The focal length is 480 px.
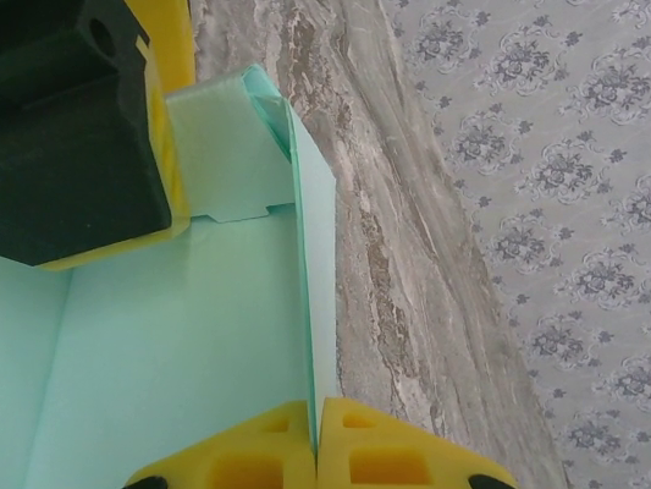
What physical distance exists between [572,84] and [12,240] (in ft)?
1.604

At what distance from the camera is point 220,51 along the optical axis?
273 millimetres

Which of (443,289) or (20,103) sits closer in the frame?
(20,103)

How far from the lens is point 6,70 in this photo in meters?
0.071

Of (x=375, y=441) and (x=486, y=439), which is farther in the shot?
(x=486, y=439)

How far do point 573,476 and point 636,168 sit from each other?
35.7cm

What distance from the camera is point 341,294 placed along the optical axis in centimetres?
29.8

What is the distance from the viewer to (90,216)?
95 mm

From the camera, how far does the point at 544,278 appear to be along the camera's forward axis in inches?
20.30

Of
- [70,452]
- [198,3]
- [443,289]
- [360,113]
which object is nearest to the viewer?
[70,452]

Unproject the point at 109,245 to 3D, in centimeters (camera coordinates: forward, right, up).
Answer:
(10.5, -4.9, 0.0)

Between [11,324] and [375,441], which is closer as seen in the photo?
[375,441]

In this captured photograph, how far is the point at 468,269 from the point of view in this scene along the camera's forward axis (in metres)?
0.473

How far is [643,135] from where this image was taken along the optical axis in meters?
0.438

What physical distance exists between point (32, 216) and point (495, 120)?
483 mm

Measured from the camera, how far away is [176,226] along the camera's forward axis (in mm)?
110

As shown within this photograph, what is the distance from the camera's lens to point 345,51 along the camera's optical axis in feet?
1.306

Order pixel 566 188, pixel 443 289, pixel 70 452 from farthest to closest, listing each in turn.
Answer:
1. pixel 566 188
2. pixel 443 289
3. pixel 70 452

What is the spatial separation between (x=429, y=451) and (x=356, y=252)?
0.255m

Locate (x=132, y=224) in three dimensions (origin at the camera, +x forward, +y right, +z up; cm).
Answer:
(10.0, -4.1, 0.4)

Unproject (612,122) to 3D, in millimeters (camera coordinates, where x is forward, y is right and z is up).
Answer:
(447, 266, 113)

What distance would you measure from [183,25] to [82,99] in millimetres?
74

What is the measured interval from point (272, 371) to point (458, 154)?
1.505ft
